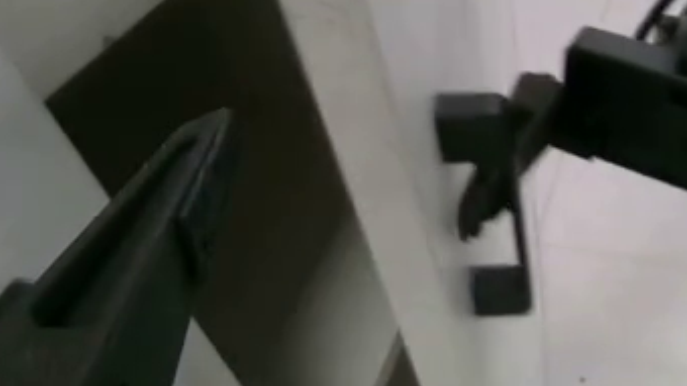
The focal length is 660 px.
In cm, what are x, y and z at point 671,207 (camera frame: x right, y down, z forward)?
(49.4, 2.2, 94.3)

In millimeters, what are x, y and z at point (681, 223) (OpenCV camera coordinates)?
(498, 46, 920)

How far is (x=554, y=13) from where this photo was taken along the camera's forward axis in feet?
4.218

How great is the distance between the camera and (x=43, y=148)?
21.8 centimetres

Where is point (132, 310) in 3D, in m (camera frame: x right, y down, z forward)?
(-0.026, 0.015, 0.089)

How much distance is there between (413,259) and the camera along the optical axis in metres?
0.184

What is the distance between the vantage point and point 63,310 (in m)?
0.091

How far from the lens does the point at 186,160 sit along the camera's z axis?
0.380 feet

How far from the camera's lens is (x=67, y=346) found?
3.23 inches

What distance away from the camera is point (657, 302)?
856mm

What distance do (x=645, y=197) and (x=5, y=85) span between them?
950mm

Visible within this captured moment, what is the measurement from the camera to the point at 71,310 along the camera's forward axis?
9.1 cm

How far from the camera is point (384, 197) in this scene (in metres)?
0.169
